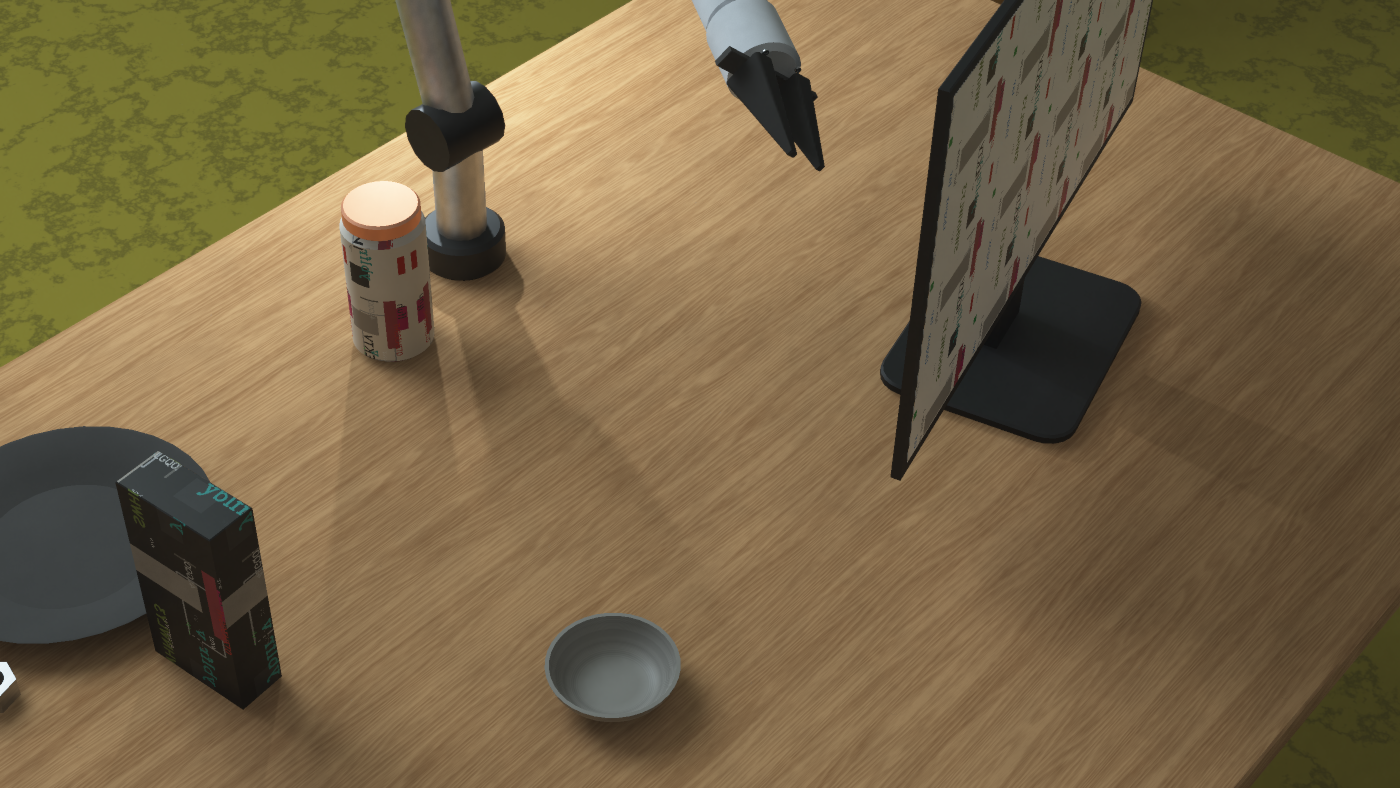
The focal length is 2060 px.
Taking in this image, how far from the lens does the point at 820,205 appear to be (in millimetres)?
1886

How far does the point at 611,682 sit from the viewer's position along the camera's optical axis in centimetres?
146.3

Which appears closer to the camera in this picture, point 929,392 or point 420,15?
point 929,392

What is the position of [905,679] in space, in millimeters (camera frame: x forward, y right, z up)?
(1477, 148, -205)

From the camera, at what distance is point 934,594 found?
5.045 feet

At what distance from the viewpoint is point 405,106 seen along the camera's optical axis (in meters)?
3.198

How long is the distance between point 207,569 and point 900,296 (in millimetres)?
696

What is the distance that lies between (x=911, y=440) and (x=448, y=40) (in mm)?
509

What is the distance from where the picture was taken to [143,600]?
4.728 ft

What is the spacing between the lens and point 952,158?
1340 mm

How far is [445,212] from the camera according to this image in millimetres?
1761

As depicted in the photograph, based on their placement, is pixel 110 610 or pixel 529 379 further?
pixel 529 379

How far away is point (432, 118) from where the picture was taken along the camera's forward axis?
168.5 cm

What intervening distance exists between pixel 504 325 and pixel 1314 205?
2.494 feet

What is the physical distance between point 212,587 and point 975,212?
22.97 inches

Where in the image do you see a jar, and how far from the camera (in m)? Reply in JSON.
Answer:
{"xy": [387, 271], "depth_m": 1.641}

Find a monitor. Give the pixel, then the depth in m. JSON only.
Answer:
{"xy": [1000, 219], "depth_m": 1.532}

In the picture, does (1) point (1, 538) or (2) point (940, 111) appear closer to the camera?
(2) point (940, 111)

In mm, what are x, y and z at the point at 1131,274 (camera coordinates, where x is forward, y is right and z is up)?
(1823, 382, 106)
